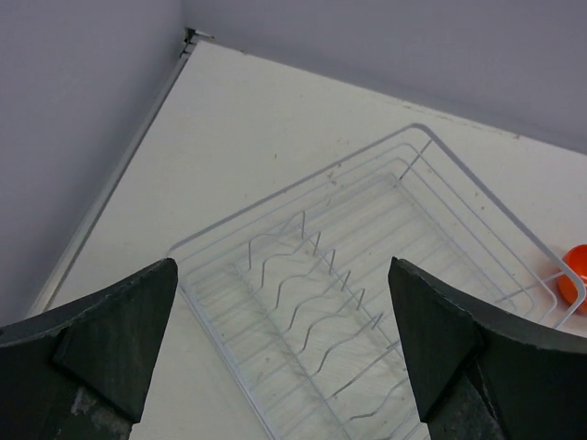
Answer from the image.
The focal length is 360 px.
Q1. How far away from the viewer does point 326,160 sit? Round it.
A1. 60 cm.

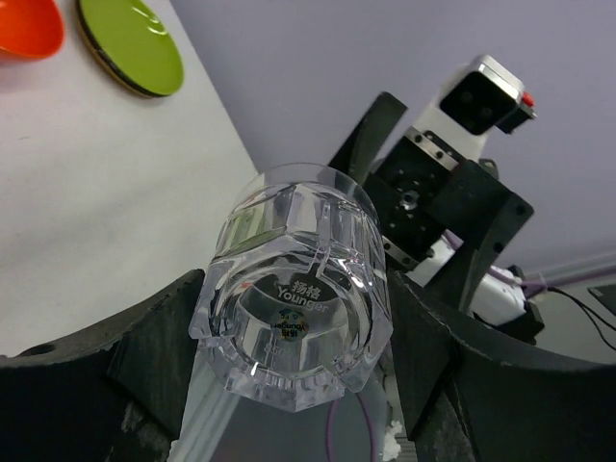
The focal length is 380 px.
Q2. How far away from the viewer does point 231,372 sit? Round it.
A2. 14 cm.

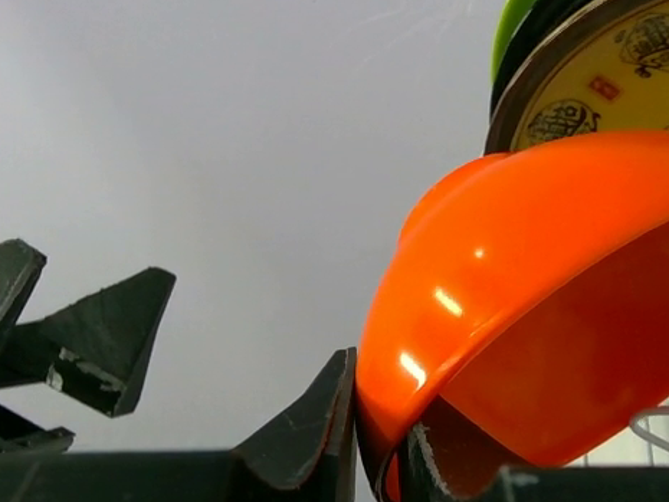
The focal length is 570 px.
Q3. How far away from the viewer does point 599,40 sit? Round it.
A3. 16 cm.

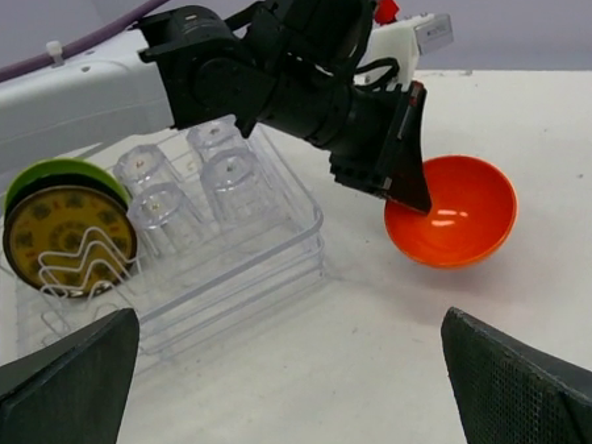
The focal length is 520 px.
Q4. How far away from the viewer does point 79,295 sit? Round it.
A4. 65 cm.

